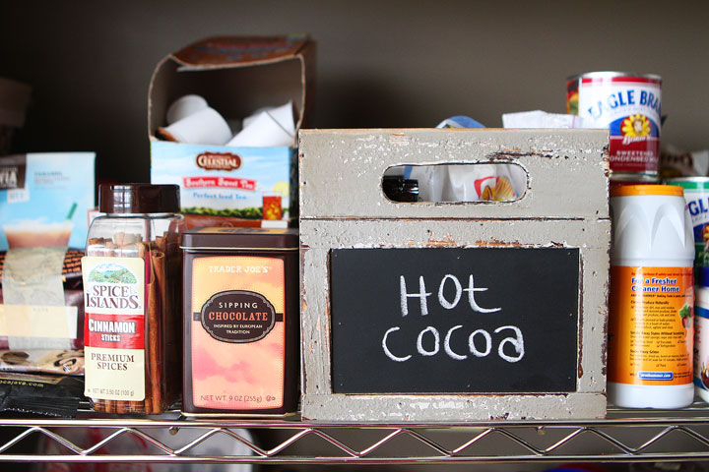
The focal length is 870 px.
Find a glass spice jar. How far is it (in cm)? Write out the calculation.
Location: (133, 300)
Opposite edges: (129, 412), (137, 184)
Apparent span = √((137 - 129)² + (412 - 184)²) = 228 px
Actual span ≈ 17.2 cm
Depth = focal length × actual span / apparent span = 870 × 17.2 / 228 = 65.6 cm
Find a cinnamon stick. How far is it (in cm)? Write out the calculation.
Location: (156, 325)
Opposite edges: (156, 410), (158, 251)
Apparent span = √((158 - 156)² + (410 - 251)²) = 159 px
Actual span ≈ 12.0 cm
Depth = focal length × actual span / apparent span = 870 × 12.0 / 159 = 65.7 cm
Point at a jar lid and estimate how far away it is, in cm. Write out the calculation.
Location: (139, 199)
Opposite edges: (98, 198), (178, 199)
Apparent span = √((178 - 98)² + (199 - 198)²) = 80 px
Actual span ≈ 6.0 cm
Depth = focal length × actual span / apparent span = 870 × 6.0 / 80 = 65.2 cm
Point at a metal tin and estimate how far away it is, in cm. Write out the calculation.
Location: (240, 322)
Opposite edges: (240, 414), (242, 229)
Apparent span = √((242 - 240)² + (414 - 229)²) = 185 px
Actual span ≈ 13.7 cm
Depth = focal length × actual span / apparent span = 870 × 13.7 / 185 = 64.4 cm
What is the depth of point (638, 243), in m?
0.645
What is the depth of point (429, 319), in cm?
63.4
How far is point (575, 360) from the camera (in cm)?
63.7
